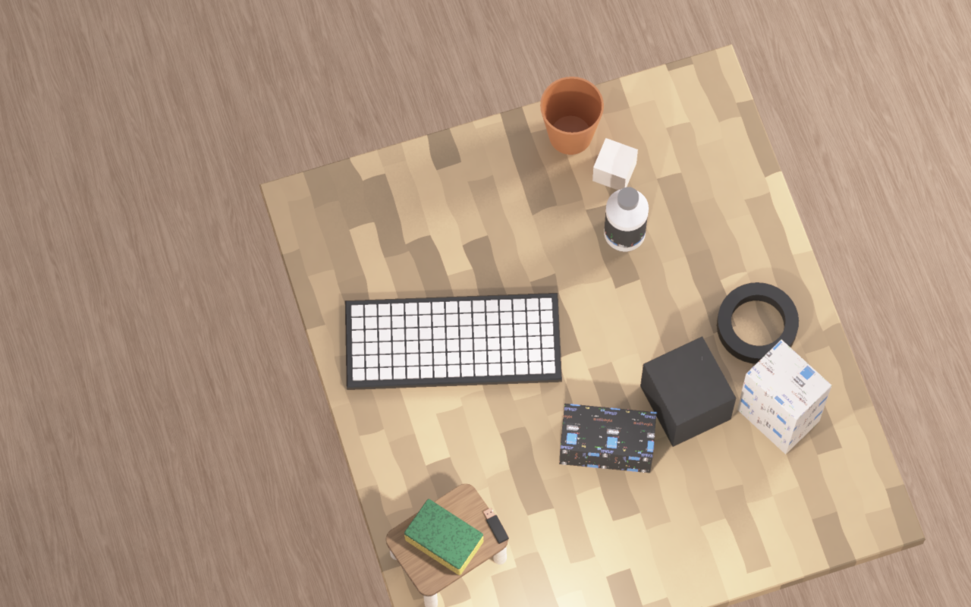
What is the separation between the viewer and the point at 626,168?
12.433ft

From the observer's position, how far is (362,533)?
4.520m

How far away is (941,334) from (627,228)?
110.7 centimetres

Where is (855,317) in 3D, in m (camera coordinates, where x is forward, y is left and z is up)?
(4.647, -0.645, -0.024)

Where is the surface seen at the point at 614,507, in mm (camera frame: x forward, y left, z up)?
(3665, -178, -281)

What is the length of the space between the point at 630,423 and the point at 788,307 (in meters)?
0.297

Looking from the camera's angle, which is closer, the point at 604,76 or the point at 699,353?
the point at 699,353

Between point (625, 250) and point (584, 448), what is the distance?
0.329 m

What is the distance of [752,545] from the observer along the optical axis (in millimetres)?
3645

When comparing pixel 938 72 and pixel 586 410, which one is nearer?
pixel 586 410

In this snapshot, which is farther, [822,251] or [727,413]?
[822,251]

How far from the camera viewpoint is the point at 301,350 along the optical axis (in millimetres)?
4636

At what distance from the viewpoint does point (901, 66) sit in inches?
189.59

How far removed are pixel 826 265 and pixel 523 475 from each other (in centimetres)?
117.8

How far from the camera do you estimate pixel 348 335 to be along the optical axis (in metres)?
3.742

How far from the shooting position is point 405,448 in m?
3.698

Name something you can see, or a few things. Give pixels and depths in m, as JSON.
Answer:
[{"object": "bottle", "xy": [626, 219], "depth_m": 3.705}]

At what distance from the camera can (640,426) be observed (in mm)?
3632
